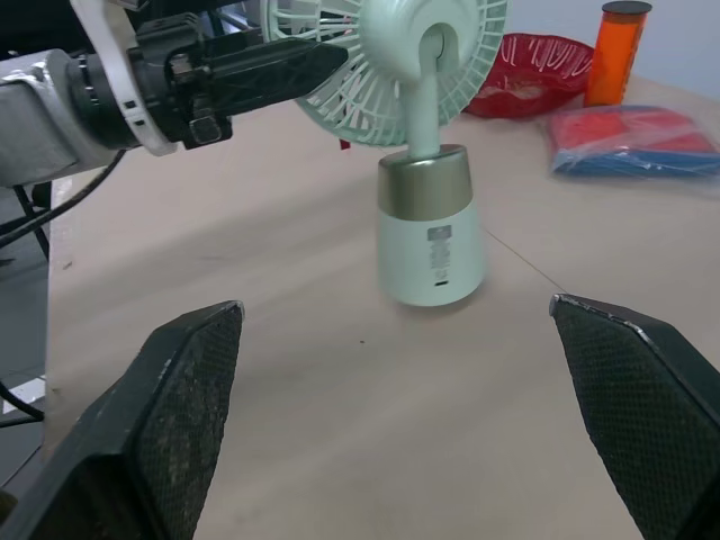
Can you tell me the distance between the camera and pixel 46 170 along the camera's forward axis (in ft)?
0.753

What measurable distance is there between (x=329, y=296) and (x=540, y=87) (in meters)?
0.457

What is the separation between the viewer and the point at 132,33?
8.74 inches

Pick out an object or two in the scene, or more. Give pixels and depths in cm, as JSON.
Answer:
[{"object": "fan", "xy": [434, 241], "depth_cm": 28.4}]

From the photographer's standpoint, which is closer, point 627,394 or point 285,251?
point 627,394

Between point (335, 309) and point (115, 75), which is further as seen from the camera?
point (335, 309)

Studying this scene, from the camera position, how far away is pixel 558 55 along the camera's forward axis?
61.4 centimetres

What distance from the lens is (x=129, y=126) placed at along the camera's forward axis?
226 millimetres

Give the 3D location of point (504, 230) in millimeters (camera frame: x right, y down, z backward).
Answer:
(130, -38, -400)

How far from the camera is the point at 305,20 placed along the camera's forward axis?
233 mm

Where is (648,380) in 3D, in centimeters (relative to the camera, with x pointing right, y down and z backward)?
(4.4, 1.7, -6.7)

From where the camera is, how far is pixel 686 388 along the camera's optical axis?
0.061 m

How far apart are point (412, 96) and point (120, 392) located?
0.745 feet

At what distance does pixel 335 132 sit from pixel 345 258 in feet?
0.477

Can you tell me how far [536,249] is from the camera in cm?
37.7

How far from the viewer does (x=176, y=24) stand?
218 mm

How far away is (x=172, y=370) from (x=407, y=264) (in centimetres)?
23.9
